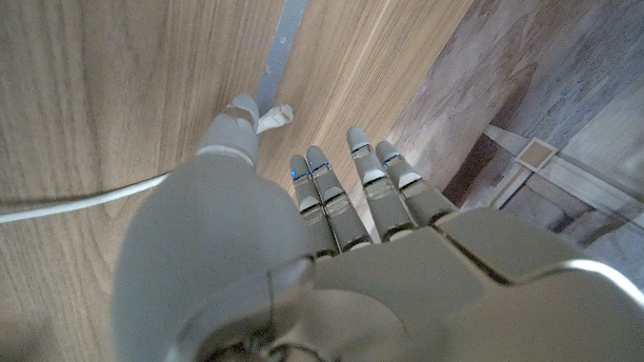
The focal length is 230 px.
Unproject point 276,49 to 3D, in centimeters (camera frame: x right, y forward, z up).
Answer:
(-3.6, 18.5, 9.4)

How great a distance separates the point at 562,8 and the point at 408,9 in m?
0.17

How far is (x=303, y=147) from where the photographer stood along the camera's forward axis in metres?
0.29

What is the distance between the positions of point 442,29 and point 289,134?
0.816ft

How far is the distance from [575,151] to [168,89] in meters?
0.37

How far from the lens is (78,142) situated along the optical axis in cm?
14.0

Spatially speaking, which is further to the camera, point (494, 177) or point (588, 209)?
point (494, 177)

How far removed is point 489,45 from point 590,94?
11.8 cm

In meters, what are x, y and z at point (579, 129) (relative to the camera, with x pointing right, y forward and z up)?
(0.263, 0.243, 0.048)

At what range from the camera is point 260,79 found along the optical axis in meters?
0.19

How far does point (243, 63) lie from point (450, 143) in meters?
0.29

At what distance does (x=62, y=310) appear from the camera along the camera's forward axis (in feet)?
0.68

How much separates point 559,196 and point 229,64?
34.2cm

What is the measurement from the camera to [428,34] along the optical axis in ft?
1.00

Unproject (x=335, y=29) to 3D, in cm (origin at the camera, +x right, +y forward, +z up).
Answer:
(1.1, 21.0, 12.2)

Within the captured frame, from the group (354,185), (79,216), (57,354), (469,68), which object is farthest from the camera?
(354,185)

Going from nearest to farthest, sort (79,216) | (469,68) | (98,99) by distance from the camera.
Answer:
(98,99), (79,216), (469,68)

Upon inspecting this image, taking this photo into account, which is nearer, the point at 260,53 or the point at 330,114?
the point at 260,53

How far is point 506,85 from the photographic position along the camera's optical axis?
290mm

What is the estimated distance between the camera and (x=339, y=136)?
1.056ft

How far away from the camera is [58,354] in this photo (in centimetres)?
23.6

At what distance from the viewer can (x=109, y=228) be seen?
188 mm

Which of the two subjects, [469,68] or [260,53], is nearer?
[260,53]
